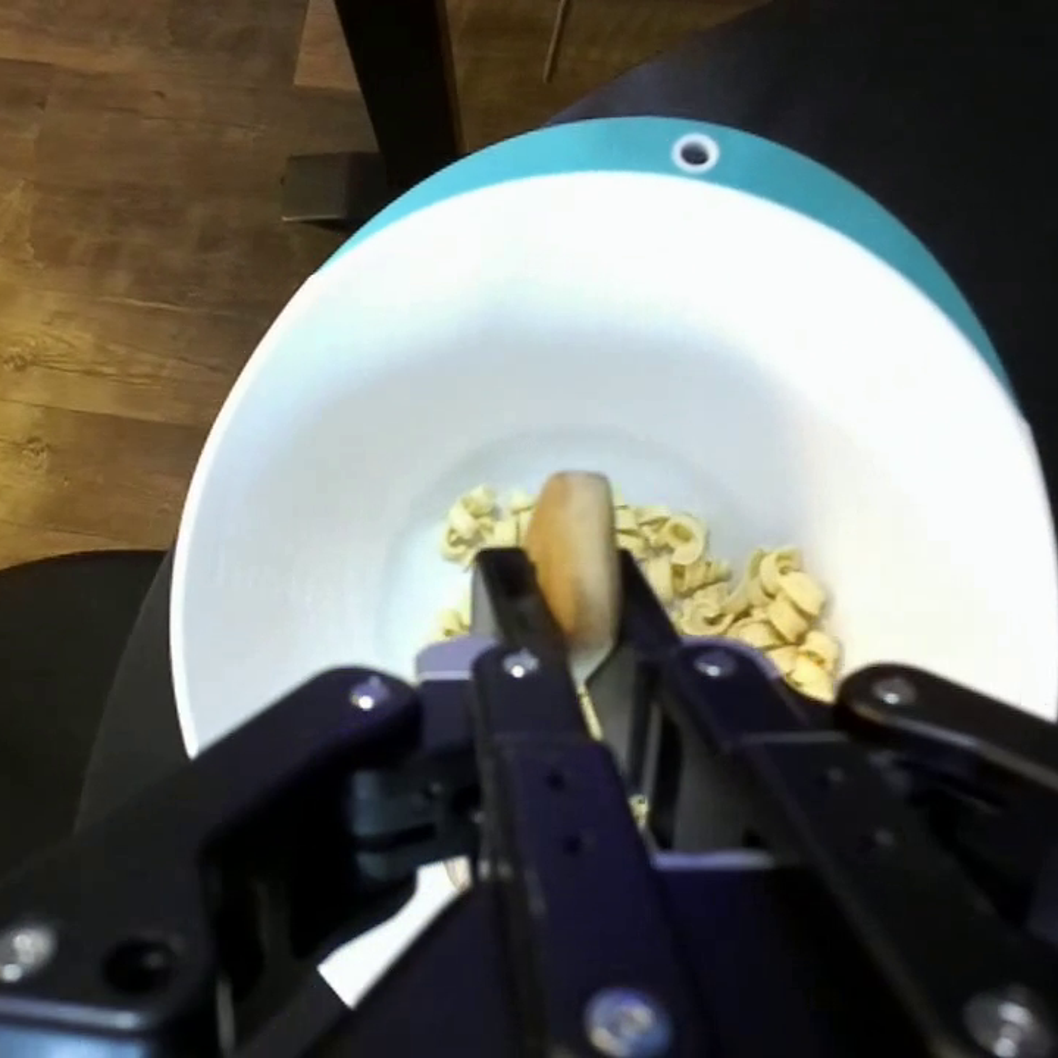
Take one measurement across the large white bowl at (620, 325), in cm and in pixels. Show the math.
Actual span ≈ 26.4 cm
Edge pixels: (197, 469), (1028, 436)
Apparent span = √((1028 − 197)² + (469 − 436)²) = 832 px
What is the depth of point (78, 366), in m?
1.35
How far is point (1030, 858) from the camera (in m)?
0.11
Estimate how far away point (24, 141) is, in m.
1.39
